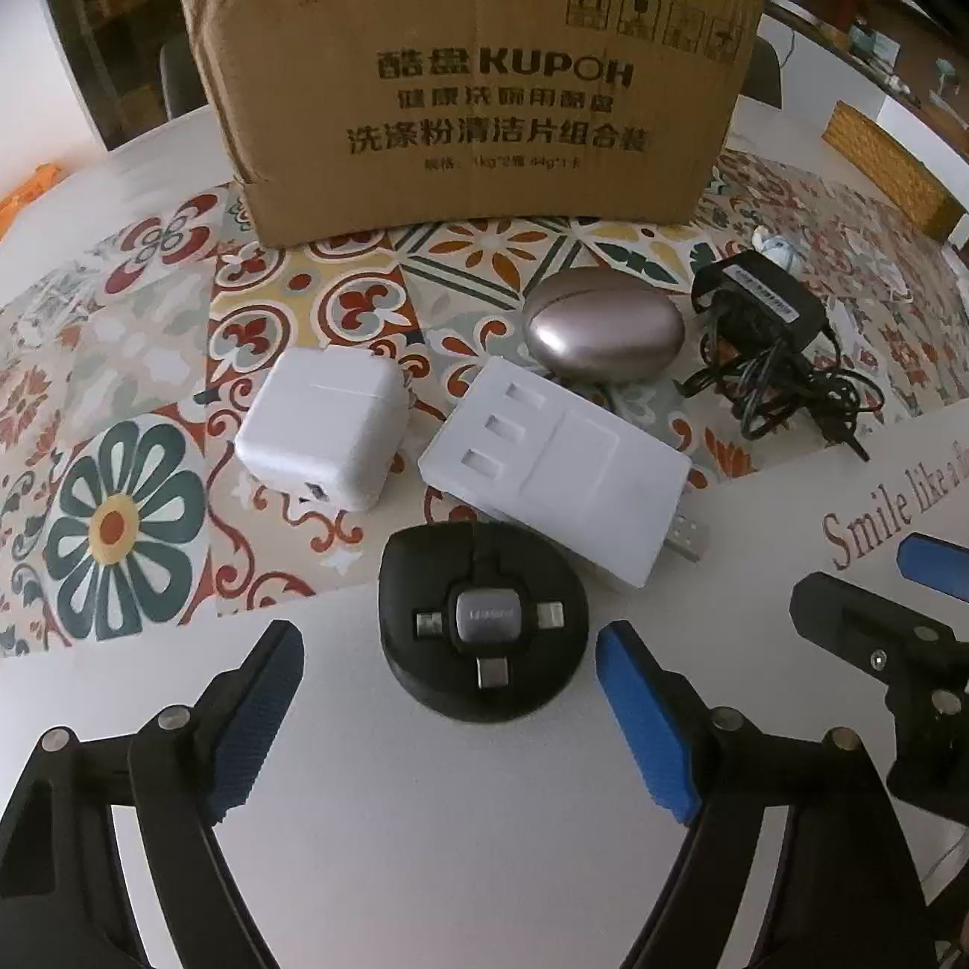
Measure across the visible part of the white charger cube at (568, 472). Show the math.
Physical size ≈ 7.6 cm
Opposite edges: (451, 413), (672, 525)
Apparent size = √((672 - 451)² + (525 - 413)²) = 248 px
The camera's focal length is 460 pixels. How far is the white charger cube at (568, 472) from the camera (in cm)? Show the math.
Depth = focal length · physical size / apparent size = 460 · 7.6 / 248 = 14.1 cm
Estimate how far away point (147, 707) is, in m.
0.122
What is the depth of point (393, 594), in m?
0.113
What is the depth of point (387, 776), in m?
0.117
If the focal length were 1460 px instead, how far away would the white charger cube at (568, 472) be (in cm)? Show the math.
Depth = focal length · physical size / apparent size = 1460 · 7.6 / 248 = 44.7 cm
